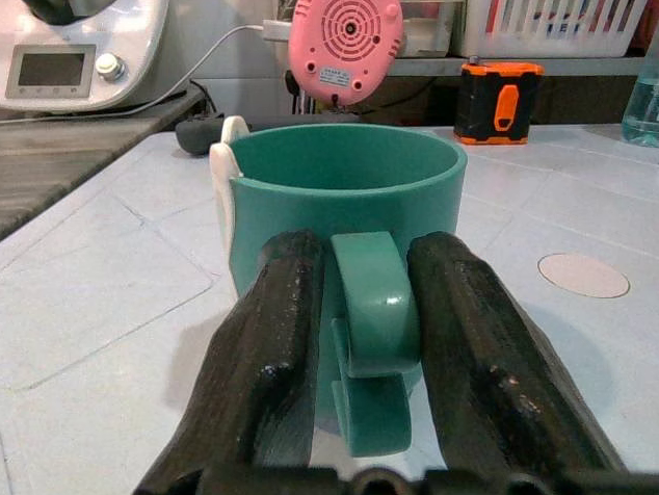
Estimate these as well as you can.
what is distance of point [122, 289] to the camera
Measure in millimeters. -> Point [122, 289] sits about 233 mm away.
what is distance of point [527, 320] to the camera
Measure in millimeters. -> Point [527, 320] sits about 67 mm away.
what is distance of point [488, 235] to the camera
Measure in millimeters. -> Point [488, 235] sits about 293 mm away.
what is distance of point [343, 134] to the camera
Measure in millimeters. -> Point [343, 134] sits about 185 mm away.
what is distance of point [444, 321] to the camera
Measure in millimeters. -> Point [444, 321] sits about 71 mm away.
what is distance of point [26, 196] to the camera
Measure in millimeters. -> Point [26, 196] sits about 342 mm away.
